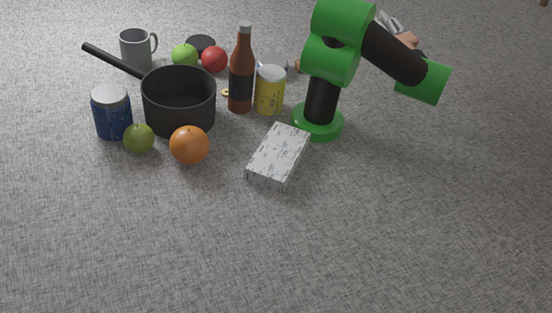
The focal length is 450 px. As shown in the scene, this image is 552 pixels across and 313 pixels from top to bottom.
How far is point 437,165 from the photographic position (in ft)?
3.496

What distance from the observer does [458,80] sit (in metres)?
1.343

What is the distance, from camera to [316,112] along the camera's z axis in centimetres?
104.3

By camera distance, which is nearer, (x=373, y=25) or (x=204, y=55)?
(x=373, y=25)

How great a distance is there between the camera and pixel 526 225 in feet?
3.154

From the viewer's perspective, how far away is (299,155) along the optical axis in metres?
0.996

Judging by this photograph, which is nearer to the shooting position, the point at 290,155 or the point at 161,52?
the point at 290,155

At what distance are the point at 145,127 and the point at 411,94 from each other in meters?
0.614

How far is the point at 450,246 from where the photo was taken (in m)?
0.898

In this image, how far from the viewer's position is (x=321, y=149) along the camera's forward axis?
1061 millimetres

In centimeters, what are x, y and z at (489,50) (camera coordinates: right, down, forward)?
(71.0, -35.1, 149.7)

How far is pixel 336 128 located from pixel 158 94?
17.32 inches

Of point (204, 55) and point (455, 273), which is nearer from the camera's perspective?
point (455, 273)

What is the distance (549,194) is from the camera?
3.400 feet

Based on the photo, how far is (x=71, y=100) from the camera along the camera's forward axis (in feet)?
3.562

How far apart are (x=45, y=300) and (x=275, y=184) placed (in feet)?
1.506

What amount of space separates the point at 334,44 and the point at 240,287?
515 millimetres

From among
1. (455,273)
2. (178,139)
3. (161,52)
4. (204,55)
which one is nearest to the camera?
(455,273)

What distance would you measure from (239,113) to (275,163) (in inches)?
8.60

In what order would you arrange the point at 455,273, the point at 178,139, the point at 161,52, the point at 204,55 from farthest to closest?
the point at 161,52 > the point at 204,55 > the point at 178,139 > the point at 455,273

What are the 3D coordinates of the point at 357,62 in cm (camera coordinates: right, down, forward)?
(17.7, -20.4, 98.4)

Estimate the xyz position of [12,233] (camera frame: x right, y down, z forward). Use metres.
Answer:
(-0.475, 0.139, 0.810)

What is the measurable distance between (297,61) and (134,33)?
442mm
